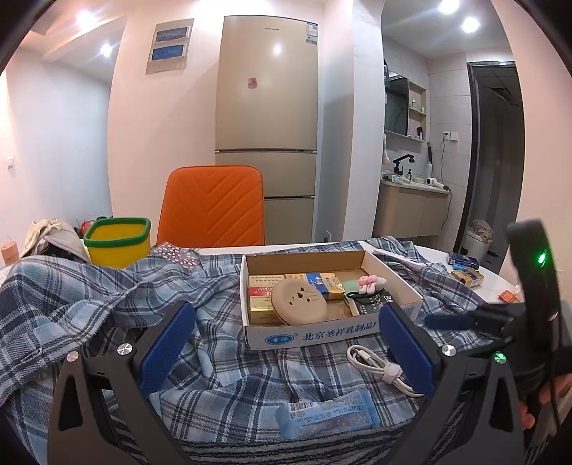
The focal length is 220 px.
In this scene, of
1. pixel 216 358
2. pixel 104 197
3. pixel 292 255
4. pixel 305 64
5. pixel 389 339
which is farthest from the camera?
pixel 104 197

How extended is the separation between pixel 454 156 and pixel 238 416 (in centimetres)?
229.9

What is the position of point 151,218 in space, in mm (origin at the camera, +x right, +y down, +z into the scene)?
(-1031, -161, 1464)

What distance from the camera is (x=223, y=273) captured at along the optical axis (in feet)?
1.284

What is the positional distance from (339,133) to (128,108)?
1554 mm

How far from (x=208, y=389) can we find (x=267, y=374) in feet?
0.208

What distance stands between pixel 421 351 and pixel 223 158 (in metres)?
1.077

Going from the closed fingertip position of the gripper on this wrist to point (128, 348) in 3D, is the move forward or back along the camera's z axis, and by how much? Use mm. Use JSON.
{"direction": "back", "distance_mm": 70}

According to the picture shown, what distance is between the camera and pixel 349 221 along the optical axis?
1367 mm

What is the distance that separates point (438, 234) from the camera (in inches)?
64.86

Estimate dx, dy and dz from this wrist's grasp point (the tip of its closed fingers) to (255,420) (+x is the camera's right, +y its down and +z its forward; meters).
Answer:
(-0.027, 0.133, 0.020)

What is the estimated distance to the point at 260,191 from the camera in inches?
25.28

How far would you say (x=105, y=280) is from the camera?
7.30 inches

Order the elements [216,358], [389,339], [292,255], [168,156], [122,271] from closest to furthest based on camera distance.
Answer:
[389,339]
[216,358]
[122,271]
[292,255]
[168,156]

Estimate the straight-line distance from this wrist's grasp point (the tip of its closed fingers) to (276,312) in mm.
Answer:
132

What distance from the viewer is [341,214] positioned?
1400 mm

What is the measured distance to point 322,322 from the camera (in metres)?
0.224

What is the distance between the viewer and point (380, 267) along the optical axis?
364mm

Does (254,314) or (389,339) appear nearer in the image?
(389,339)

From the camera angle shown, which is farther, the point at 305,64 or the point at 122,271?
the point at 305,64

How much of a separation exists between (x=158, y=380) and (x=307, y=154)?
1.141 metres

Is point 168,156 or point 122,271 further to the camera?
point 168,156

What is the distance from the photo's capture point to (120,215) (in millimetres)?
1378

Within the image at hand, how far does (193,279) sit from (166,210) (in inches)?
16.93

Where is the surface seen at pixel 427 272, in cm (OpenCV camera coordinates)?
(27.1, 6.3, 35.4)

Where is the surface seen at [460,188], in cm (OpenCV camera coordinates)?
(159.4, -46.1, 149.2)

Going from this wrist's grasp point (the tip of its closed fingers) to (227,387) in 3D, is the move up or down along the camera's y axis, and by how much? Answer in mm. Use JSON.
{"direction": "down", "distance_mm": 102}
